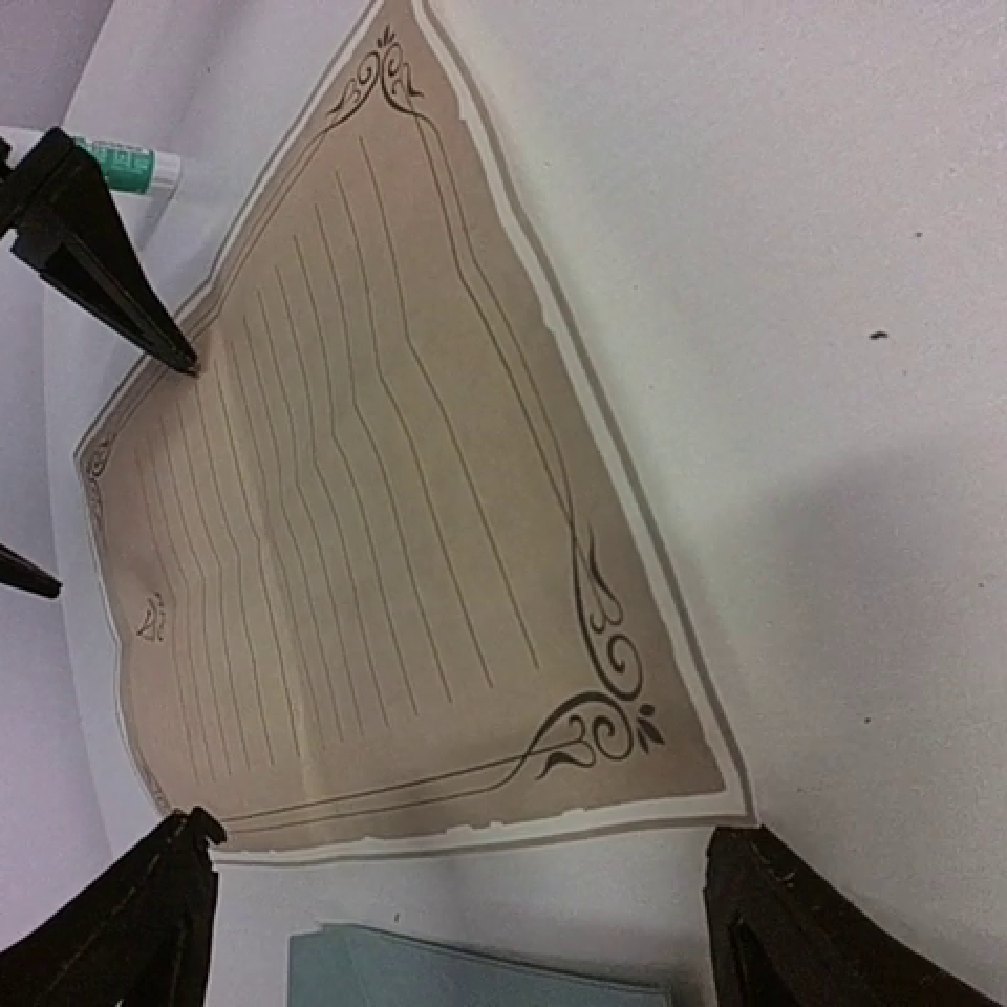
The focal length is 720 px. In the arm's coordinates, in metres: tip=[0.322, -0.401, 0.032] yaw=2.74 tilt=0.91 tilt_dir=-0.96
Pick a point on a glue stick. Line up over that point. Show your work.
Glue stick: at (129, 164)
Where the gripper would land: (599, 799)
Gap right in the image ≈ -0.205 m
Gap up in the image ≈ 0.183 m
Image right, in the arm's axes = (cos(yaw), sin(yaw)) = (cos(2.74), sin(2.74)) = (-0.920, 0.391)
Image up, in the arm's axes = (-sin(yaw), cos(yaw)) = (-0.391, -0.920)
Move = gap right × image right + gap up × image up = -0.205 × (-0.920, 0.391) + 0.183 × (-0.391, -0.920) = (0.117, -0.249) m
New position = tip + move = (0.322, -0.401) + (0.117, -0.249) = (0.439, -0.650) m
Distance to move = √(0.117² + (-0.249)²) = 0.275 m
Already lined up (within 0.02 m)? 0.275 ≥ 0.02, so no
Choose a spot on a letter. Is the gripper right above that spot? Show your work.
Letter: at (403, 523)
Where the gripper would land: (599, 799)
Gap right in the image ≈ -0.052 m
Gap up in the image ≈ 0.045 m
Image right, in the arm's axes = (cos(yaw), sin(yaw)) = (cos(2.74), sin(2.74)) = (-0.920, 0.391)
Image up, in the arm's axes = (-sin(yaw), cos(yaw)) = (-0.391, -0.920)
Move = gap right × image right + gap up × image up = -0.052 × (-0.920, 0.391) + 0.045 × (-0.391, -0.920) = (0.030, -0.062) m
New position = tip + move = (0.322, -0.401) + (0.030, -0.062) = (0.352, -0.463) m
Distance to move = √(0.030² + (-0.062)²) = 0.069 m
Lined up (within 0.02 m)? 0.069 ≥ 0.02, so no
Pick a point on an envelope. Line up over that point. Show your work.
Envelope: at (466, 976)
Where the gripper would land: (599, 799)
Gap right in the image ≈ -0.034 m
Gap up in the image ≈ -0.060 m
Image right, in the arm's axes = (cos(yaw), sin(yaw)) = (cos(2.74), sin(2.74)) = (-0.920, 0.391)
Image up, in the arm's axes = (-sin(yaw), cos(yaw)) = (-0.391, -0.920)
Move = gap right × image right + gap up × image up = -0.034 × (-0.920, 0.391) + (-0.060) × (-0.391, -0.920) = (0.055, 0.042) m
New position = tip + move = (0.322, -0.401) + (0.055, 0.042) = (0.377, -0.359) m
Distance to move = √(0.055² + 0.042²) = 0.069 m
Already lined up (within 0.02 m)? 0.069 ≥ 0.02, so no
